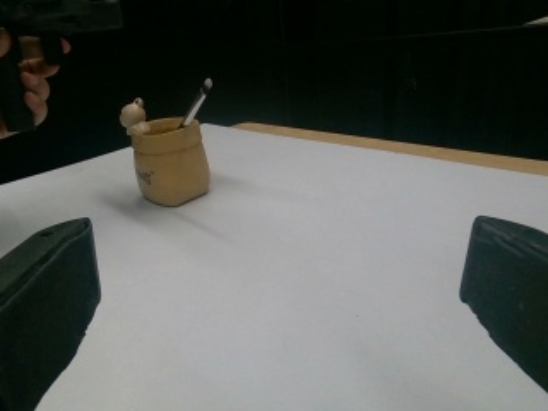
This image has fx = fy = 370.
> How far are the pot at x=172, y=160 and the spot at x=425, y=261 from each other?
0.241m.
> How far are the spot at x=53, y=288 and the spot at x=399, y=303 from each other?
0.203m.
> How far are the spot at x=341, y=206 and the spot at x=297, y=387 from each other?
0.199m.
> How far are the spot at x=220, y=141 and the spot at x=398, y=19 from each other?
1.066m.
> Distance from camera to the pot at x=172, y=160: does it exceed 0.15m?
Yes.
> The spot at x=425, y=261 vs the spot at x=399, y=303, which is nearer the lens?
The spot at x=399, y=303.
